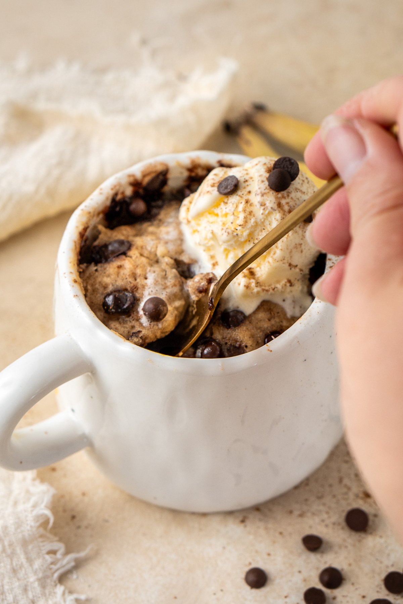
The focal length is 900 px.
(1) Would the scoop of vanilla ice cream seen at (243,229) make it through a 10 centimeters-wide passage? Answer yes or no.
Solution: yes
(2) How far are the gold spoon seen at (249,256) and the scoop of vanilla ice cream seen at (243,229) from each other in centimetres? Just the number.
Solution: 2.3
